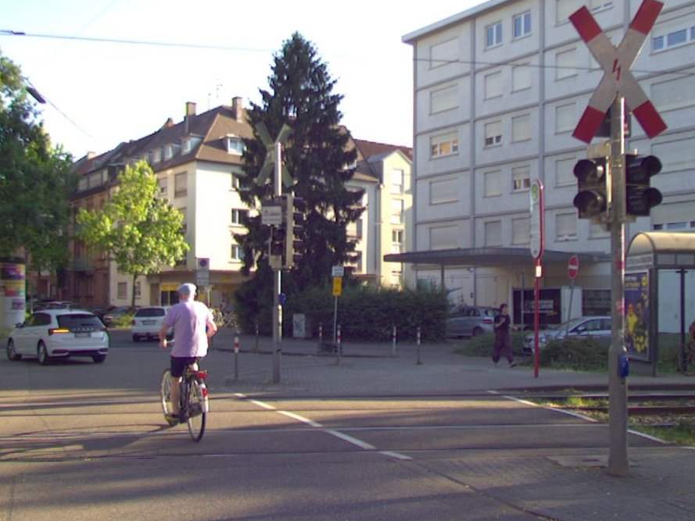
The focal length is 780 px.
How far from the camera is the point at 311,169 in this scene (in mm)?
36526

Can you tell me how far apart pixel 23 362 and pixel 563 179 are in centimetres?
3112

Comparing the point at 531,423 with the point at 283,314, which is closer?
the point at 531,423

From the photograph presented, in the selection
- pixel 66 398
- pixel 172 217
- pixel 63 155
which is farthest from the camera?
pixel 63 155

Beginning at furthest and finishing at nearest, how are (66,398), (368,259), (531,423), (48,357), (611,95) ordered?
(368,259), (48,357), (66,398), (531,423), (611,95)

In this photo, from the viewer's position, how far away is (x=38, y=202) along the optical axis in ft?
108

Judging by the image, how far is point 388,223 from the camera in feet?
232

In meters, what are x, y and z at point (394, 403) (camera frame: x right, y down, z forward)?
(0.71, 2.15, 12.00)

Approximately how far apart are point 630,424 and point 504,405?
2.10 m

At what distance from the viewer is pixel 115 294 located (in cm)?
7134

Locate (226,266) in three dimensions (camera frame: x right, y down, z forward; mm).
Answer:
(-9463, 488, 60558)

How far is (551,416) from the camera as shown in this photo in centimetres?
1054

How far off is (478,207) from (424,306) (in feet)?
54.2

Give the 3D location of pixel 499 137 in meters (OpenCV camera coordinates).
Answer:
(9.53, -7.52, 49.83)

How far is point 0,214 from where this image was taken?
33.0m

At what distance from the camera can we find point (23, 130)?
119 feet

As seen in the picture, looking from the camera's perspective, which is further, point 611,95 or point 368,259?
point 368,259

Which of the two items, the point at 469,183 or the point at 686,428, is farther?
the point at 469,183

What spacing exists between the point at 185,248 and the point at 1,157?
22.1 m

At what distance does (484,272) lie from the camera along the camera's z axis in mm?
47271

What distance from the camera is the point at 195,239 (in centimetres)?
5913

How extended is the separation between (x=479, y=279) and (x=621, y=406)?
35.6 m

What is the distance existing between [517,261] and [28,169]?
988 inches
